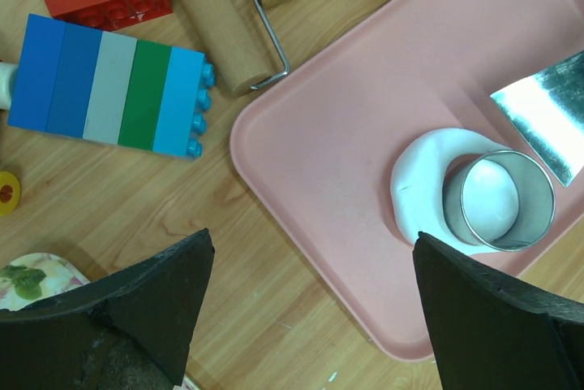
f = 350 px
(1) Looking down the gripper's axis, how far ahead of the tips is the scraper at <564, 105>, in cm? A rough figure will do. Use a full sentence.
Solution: Looking down the gripper's axis, the fingertips are behind the scraper at <564, 105> by 12 cm.
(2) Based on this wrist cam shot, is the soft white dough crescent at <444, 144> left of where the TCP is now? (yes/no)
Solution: No
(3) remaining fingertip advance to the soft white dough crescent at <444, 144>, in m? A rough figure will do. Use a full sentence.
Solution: The gripper's remaining advance to be level with the soft white dough crescent at <444, 144> is 0.11 m.
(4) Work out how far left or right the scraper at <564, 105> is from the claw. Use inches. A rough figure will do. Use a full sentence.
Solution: The horizontal offset in the image from the tool tip to the scraper at <564, 105> is 7 in right.
